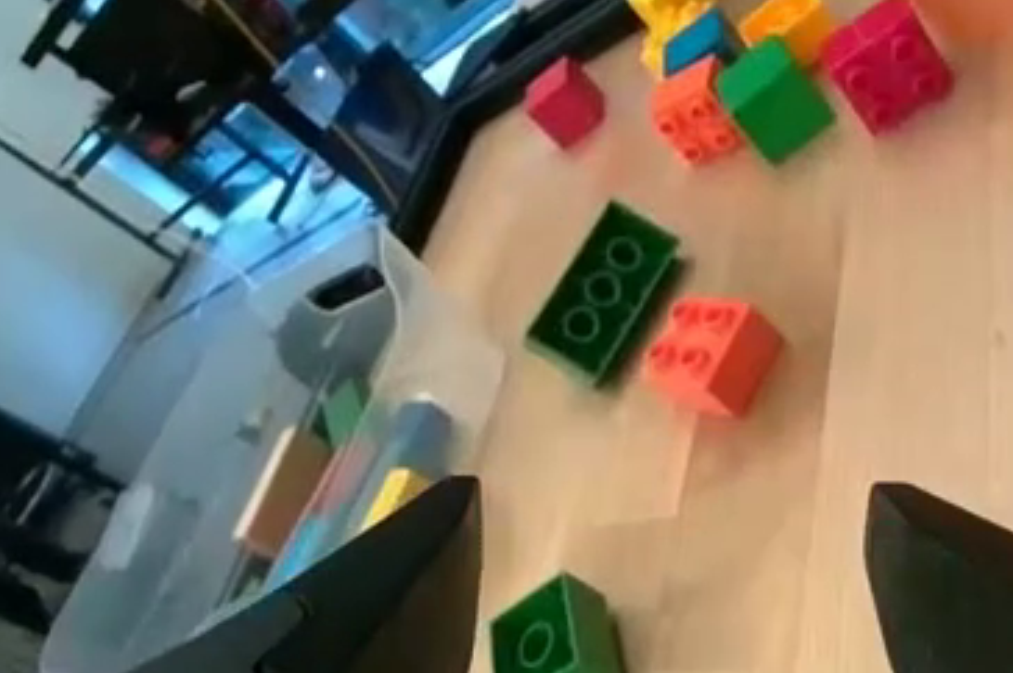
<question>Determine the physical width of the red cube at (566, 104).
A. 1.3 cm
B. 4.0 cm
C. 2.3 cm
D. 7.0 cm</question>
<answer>B.</answer>
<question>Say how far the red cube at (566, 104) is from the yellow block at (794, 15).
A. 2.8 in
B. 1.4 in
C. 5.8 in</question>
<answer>C.</answer>
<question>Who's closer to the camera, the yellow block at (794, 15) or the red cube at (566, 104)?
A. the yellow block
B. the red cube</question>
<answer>A.</answer>
